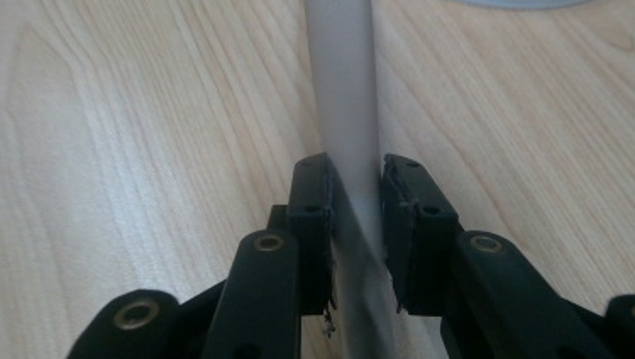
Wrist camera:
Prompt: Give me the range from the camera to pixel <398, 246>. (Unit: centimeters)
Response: Roughly 8.4 centimeters.

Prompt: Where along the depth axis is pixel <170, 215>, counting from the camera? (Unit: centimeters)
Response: Roughly 12.0 centimeters.

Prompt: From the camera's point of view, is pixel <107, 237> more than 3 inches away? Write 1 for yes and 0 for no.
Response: 1

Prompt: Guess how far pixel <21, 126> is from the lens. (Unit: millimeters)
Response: Roughly 124 millimeters.

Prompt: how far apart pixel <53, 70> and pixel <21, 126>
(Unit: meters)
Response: Roughly 0.023 meters.

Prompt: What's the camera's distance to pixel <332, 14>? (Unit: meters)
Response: Roughly 0.120 meters.

